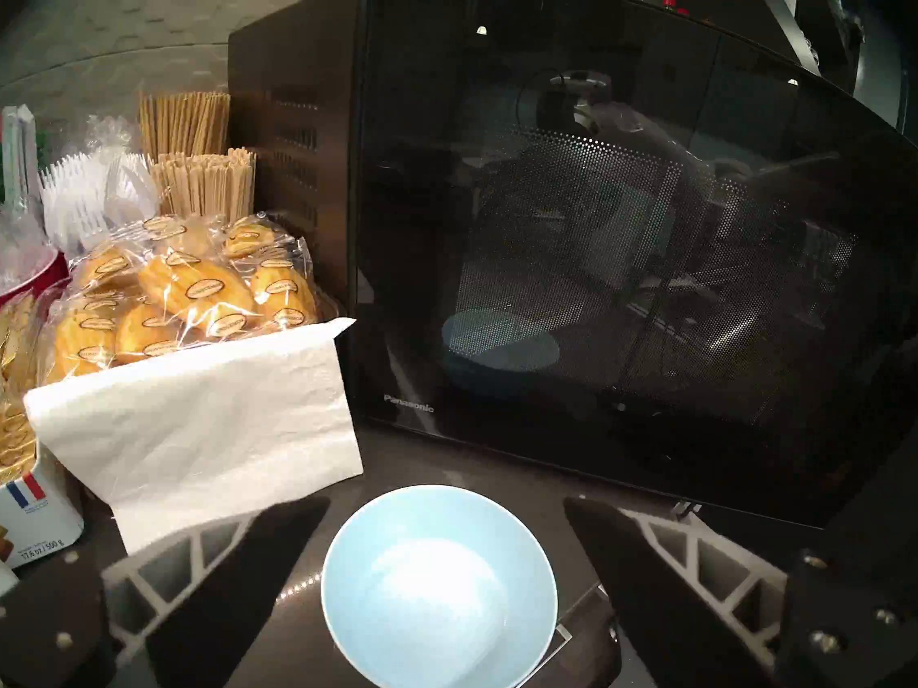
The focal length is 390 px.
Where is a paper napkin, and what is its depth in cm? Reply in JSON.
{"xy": [200, 427], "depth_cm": 21.3}
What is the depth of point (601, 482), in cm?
32.5
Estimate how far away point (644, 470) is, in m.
0.34
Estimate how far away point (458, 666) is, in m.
0.20
